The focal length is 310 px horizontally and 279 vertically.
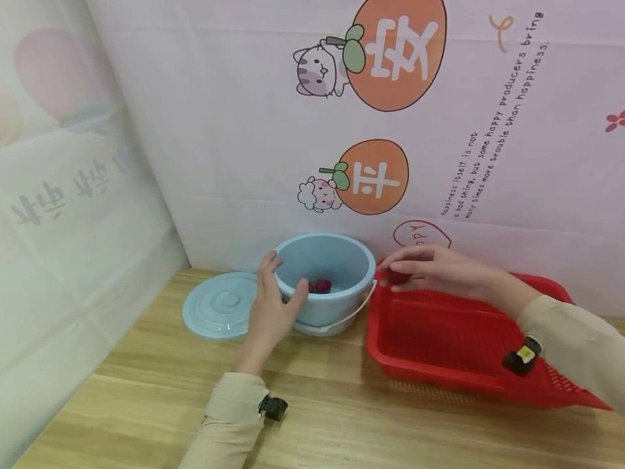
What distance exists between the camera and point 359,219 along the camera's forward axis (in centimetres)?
60.0

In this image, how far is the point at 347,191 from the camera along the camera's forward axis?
0.562 m

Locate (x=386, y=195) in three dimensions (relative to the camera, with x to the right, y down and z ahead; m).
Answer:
(0.134, -0.078, 0.552)

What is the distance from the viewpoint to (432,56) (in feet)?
1.296

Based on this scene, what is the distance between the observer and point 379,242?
24.57 inches

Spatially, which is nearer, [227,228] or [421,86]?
[421,86]

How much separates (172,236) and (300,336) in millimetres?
388

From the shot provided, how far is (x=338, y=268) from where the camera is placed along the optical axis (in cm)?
66.6

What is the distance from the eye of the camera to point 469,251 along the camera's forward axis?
59.7cm

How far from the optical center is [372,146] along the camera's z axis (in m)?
0.499

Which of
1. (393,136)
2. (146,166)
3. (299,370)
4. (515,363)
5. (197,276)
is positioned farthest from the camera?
(197,276)

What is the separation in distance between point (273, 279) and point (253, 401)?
0.629ft

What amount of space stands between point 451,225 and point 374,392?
35.1 cm

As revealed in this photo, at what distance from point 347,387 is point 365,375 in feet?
0.130

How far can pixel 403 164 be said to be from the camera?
1.663 feet

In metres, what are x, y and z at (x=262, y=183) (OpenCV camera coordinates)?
(-0.092, -0.106, 0.578)

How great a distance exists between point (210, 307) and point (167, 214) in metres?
0.245

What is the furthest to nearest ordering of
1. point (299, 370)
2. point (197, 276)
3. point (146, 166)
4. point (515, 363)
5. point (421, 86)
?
point (197, 276)
point (146, 166)
point (299, 370)
point (421, 86)
point (515, 363)

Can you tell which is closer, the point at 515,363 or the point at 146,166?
the point at 515,363

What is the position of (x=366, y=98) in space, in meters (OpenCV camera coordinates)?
(0.078, -0.220, 0.447)

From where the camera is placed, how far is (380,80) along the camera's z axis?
43.1 centimetres

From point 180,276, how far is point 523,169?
2.463ft

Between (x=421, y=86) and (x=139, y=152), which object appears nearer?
(x=421, y=86)
